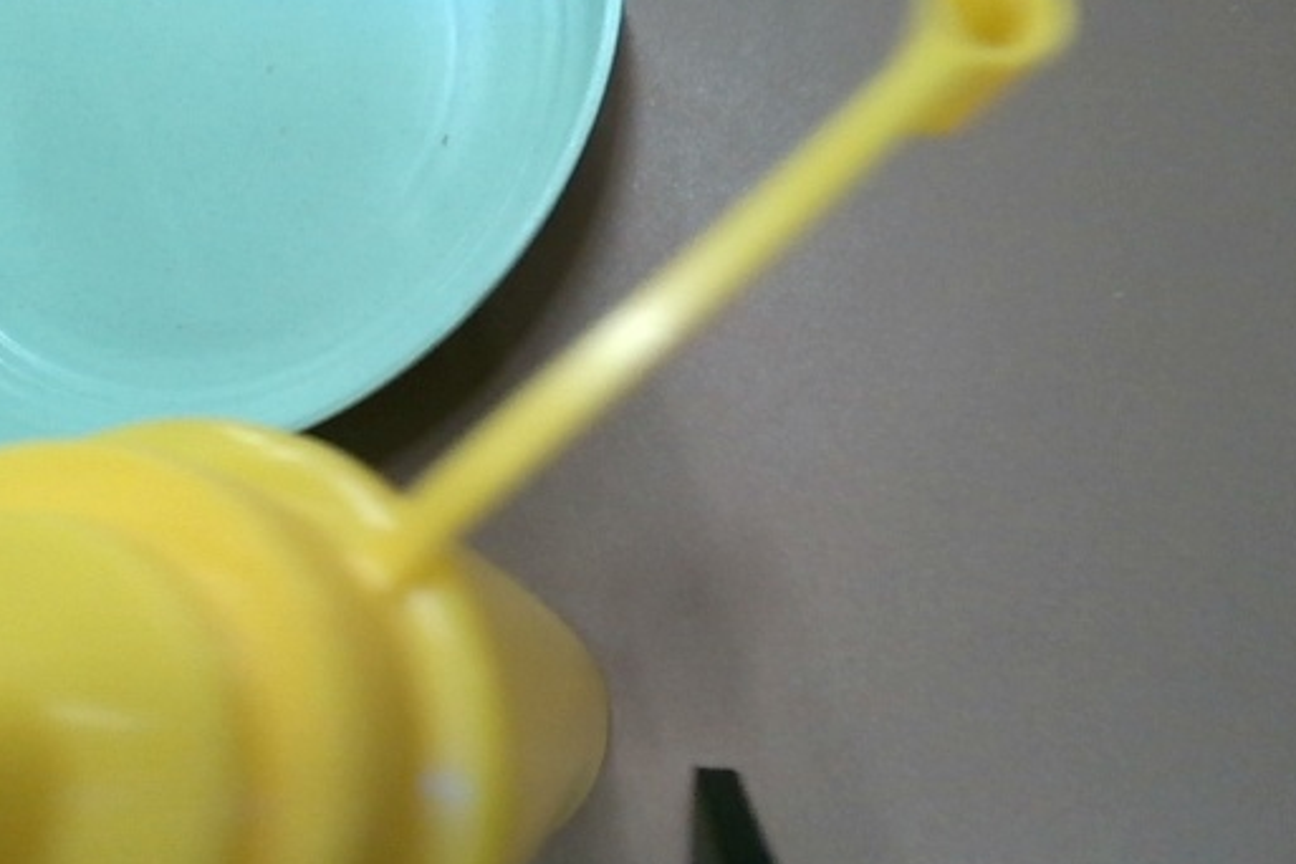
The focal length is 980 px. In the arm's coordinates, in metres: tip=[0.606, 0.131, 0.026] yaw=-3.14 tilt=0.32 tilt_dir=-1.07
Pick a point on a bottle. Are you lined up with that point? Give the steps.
Bottle: at (117, 728)
Spot straight below the gripper: (518, 781)
Error right in the picture: about 0.002 m
Error up in the picture: about 0.026 m
Picture right, in the arm's axes = (cos(yaw), sin(yaw)) = (cos(-3.14), sin(-3.14)) = (-1.000, -0.002)
Picture up, in the arm's axes = (-sin(yaw), cos(yaw)) = (0.002, -1.000)
Move = error right * picture right + error up * picture up = 0.002 * (-1.000, -0.002) + 0.026 * (0.002, -1.000) = (-0.002, -0.026) m
Goal = tip + move = (0.606, 0.131) + (-0.002, -0.026) = (0.604, 0.105) m
Distance to move = sqrt((-0.002)^2 + (-0.026)^2) = 0.026 m
Lined up (within 0.02 m)? 0.026 >= 0.02, so no
